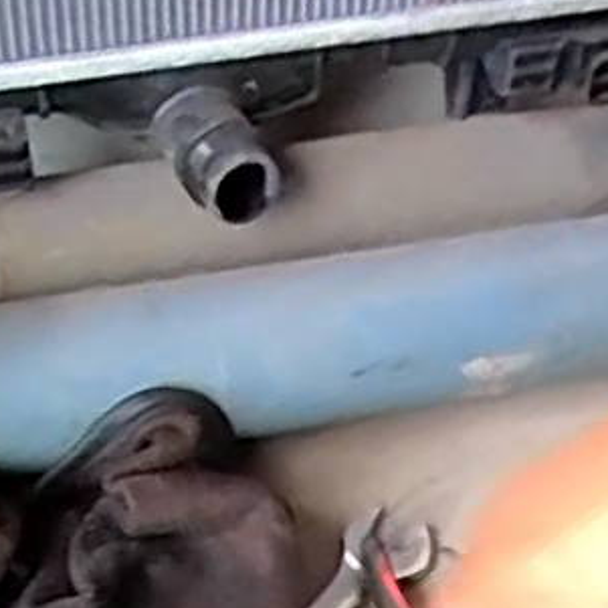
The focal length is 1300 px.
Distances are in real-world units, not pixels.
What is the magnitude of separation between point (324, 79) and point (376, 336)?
0.120 metres

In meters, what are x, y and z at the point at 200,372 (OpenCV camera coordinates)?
(-0.041, 0.028, 0.524)

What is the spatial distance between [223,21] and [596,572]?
0.297 meters

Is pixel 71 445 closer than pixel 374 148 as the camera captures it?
Yes

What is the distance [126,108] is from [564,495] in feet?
0.880

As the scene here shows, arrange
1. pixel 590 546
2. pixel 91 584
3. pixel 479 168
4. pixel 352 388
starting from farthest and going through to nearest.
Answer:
pixel 479 168 > pixel 352 388 > pixel 91 584 > pixel 590 546

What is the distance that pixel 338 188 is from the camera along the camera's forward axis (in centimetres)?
59.6

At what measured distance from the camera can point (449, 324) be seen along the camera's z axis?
1.799ft

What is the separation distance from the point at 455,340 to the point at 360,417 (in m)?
0.052

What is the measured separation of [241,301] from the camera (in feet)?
1.777

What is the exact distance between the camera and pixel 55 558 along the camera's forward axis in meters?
0.477

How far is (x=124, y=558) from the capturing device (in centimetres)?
48.0

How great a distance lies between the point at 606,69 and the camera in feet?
1.952

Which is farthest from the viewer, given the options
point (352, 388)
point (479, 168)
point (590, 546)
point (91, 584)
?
point (479, 168)

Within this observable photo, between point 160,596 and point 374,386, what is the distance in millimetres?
132

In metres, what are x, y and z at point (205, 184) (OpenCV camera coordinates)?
(-0.041, -0.048, 0.539)

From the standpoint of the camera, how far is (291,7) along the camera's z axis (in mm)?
565

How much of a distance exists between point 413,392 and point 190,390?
9.7cm

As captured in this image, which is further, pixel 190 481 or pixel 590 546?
pixel 190 481

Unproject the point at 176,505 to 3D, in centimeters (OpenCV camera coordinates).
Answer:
(-4.8, 7.7, 49.4)

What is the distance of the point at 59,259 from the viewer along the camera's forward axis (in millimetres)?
553

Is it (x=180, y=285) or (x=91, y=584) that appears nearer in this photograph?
(x=91, y=584)

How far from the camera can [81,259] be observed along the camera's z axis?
0.554 m
